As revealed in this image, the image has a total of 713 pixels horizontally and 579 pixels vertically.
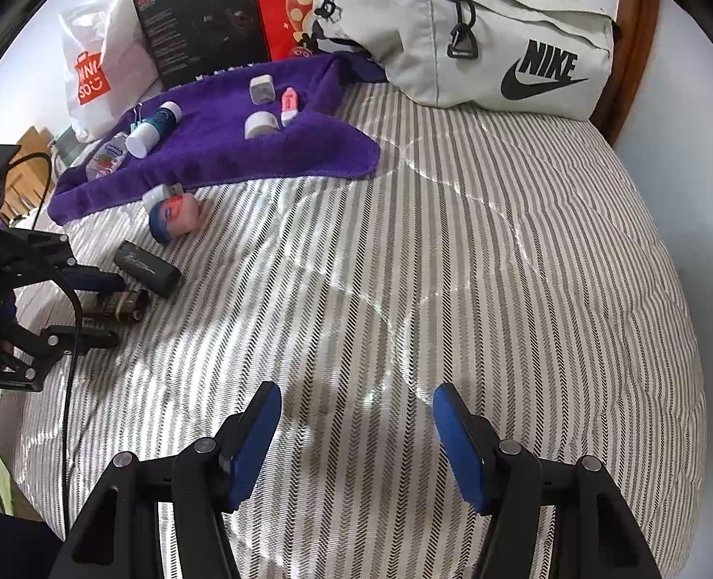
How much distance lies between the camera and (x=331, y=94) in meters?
0.23

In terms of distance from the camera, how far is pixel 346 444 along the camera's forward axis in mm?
115

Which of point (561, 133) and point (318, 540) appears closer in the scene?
point (318, 540)

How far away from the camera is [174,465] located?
0.194 feet

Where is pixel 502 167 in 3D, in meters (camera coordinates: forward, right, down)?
(0.202, 0.115, -0.099)

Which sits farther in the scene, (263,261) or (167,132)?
(167,132)

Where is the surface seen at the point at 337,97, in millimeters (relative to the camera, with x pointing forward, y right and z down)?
(248, -19, -190)

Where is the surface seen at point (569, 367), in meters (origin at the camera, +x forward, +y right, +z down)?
(0.123, 0.113, 0.039)

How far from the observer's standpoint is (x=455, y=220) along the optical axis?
174 mm

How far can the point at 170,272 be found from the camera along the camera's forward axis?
0.523 ft

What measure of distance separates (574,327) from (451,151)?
16.0cm

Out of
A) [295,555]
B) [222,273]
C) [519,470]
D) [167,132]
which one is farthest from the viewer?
[167,132]

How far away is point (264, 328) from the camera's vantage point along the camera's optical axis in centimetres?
14.5

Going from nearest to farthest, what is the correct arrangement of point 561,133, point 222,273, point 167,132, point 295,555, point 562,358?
point 295,555
point 562,358
point 222,273
point 561,133
point 167,132

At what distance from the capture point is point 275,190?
0.20m

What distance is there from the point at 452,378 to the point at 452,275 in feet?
0.18

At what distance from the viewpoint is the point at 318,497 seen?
10.4 cm

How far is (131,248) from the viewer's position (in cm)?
17.0

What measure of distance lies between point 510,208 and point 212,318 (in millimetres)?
201

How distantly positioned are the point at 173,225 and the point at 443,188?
187 mm

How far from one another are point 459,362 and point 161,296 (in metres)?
0.18

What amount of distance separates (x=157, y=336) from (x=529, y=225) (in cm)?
24.5

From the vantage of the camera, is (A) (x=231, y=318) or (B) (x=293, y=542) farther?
(A) (x=231, y=318)
